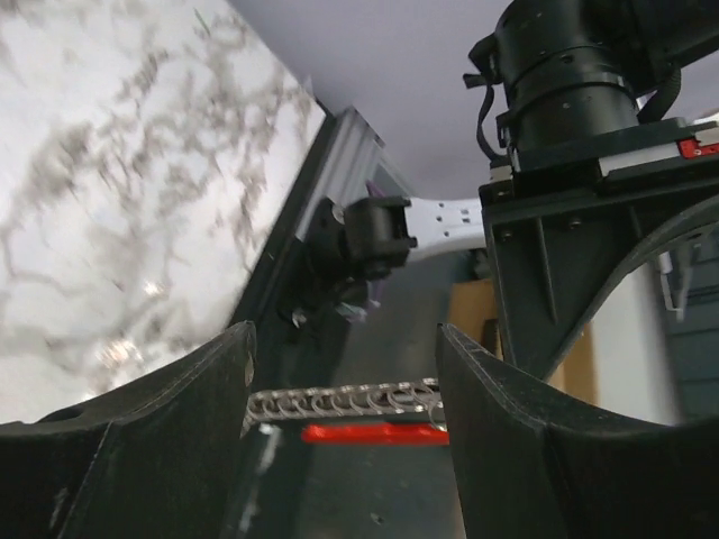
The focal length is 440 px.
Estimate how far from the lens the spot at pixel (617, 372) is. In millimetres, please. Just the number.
2027
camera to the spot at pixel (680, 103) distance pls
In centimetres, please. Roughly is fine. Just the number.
60
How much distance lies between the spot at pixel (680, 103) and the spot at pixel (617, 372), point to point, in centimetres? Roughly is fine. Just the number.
175
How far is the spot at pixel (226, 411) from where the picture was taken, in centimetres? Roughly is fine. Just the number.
12
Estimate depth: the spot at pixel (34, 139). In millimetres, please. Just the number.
365
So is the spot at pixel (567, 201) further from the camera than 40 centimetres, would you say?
No.
